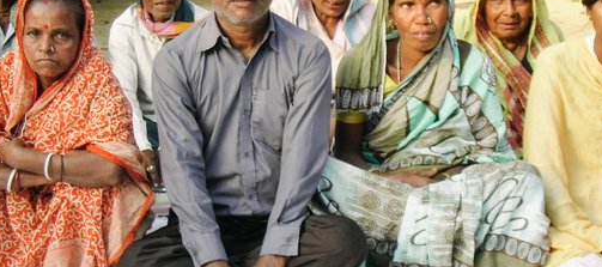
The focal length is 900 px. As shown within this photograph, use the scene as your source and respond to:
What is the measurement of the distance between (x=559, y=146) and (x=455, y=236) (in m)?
0.53

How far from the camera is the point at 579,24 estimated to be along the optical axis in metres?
8.76

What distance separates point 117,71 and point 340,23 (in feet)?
3.59

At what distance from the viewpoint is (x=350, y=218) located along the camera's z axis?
121 inches

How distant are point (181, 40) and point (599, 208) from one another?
65.3 inches

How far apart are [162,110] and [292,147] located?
0.46m

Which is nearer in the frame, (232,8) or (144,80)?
(232,8)

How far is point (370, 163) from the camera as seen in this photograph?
349 cm

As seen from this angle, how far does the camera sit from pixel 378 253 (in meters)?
3.23

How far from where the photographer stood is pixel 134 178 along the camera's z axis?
2999 mm

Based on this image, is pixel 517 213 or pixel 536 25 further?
pixel 536 25

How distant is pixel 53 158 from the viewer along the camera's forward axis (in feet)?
9.58

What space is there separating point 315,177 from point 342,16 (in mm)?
1533

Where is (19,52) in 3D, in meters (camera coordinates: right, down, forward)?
(-0.95, -0.27, 3.02)

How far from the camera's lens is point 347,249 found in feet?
9.54

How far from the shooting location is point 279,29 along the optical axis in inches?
122

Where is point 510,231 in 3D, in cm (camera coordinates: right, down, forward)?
(72, 34, 313)

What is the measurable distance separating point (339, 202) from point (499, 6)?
1.11 m

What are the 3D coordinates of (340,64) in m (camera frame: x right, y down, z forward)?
(0.15, -0.27, 3.47)

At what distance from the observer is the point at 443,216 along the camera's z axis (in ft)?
10.2
